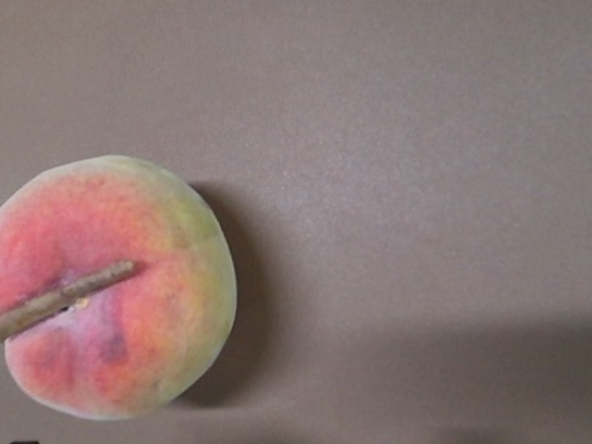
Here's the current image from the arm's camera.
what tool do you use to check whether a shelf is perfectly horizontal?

a spirit level

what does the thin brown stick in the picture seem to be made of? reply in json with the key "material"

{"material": "wood"}

how far away is the peach at pixel (x=108, y=287) from the camera in this shot
Reply in plain English.

Roughly 0.153 meters.

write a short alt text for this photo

a red and yellow-green peach with a brown twig across its top sits on a plain brownish-grey surface.

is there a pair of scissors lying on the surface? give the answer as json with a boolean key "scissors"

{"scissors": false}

